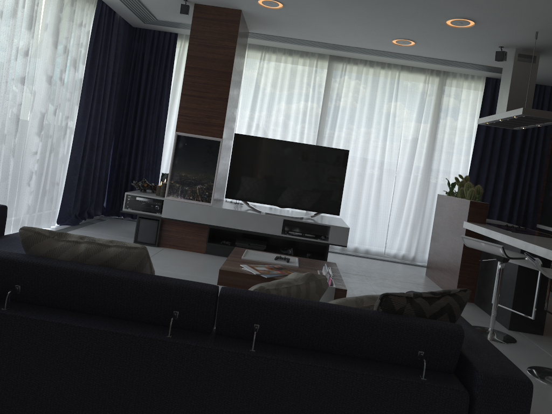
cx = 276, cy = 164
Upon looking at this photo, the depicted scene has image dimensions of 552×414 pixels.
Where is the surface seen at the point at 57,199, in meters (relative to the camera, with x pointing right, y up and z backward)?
(-2.35, -0.37, -5.12)

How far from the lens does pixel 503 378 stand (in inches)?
58.4

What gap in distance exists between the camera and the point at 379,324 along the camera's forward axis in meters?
1.56

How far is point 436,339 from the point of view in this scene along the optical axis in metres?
1.55

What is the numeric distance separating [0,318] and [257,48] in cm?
534

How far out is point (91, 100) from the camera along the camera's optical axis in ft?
17.9

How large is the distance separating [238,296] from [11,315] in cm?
73

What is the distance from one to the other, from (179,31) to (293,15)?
201cm

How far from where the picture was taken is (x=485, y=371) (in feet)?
4.93

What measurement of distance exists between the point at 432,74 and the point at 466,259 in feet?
9.06

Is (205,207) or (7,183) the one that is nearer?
(7,183)

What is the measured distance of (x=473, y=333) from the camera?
185 cm

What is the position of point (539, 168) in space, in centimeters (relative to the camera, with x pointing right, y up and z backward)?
(344, -6, -621)

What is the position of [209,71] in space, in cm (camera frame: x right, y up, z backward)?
(-69, 96, -493)

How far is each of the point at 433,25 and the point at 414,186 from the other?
7.99ft

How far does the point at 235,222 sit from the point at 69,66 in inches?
93.5

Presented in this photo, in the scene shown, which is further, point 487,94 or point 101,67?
point 487,94

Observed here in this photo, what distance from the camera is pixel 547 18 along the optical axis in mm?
3908

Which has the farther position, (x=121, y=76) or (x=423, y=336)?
(x=121, y=76)

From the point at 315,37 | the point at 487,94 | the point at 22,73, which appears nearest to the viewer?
the point at 22,73

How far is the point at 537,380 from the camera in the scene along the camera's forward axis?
9.29 ft

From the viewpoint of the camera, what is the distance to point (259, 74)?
6372 millimetres

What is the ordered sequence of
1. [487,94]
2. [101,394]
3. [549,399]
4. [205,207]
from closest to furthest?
1. [101,394]
2. [549,399]
3. [205,207]
4. [487,94]
